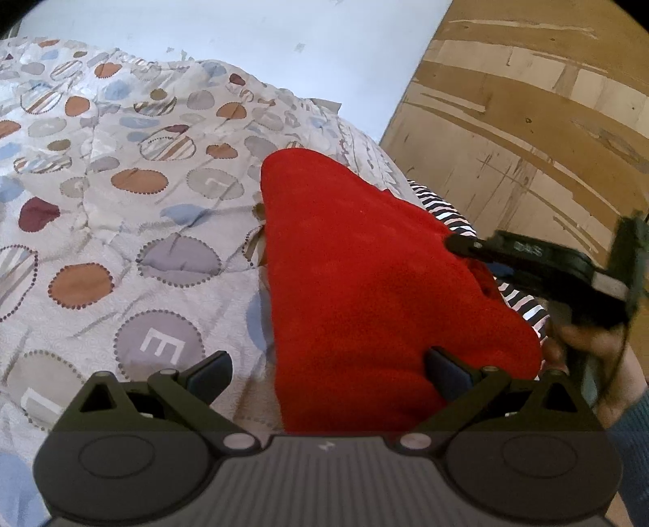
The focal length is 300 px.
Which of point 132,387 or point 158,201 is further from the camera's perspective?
point 158,201

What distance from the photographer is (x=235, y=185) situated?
12.85 inches

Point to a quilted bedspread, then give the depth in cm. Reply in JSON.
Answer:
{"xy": [122, 195], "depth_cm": 22.7}

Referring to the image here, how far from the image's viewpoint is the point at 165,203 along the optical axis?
0.805 ft

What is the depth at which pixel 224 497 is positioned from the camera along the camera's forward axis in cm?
4.0

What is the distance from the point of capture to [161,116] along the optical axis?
0.392 metres

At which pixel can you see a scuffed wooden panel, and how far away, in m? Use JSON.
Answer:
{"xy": [526, 121], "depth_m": 0.715}

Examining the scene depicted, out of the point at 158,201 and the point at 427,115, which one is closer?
the point at 158,201

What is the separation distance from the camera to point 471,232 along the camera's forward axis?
0.656m

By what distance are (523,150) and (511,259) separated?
2.727 feet

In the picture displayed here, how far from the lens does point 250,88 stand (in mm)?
561

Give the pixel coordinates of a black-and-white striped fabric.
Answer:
(523,300)

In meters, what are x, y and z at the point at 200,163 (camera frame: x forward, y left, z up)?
(0.329, 0.158, 0.146)

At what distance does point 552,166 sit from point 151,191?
94.6cm

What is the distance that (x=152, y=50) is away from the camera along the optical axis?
0.899m

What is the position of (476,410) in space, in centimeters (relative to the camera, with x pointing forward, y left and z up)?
(7.0, -4.1, -3.6)

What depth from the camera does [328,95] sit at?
50.93 inches

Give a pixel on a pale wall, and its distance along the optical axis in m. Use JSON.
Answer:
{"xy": [243, 33], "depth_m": 0.985}

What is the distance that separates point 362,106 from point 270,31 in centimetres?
61.9

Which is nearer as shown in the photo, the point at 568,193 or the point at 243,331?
the point at 243,331

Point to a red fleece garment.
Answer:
(364, 283)

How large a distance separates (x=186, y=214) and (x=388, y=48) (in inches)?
59.82
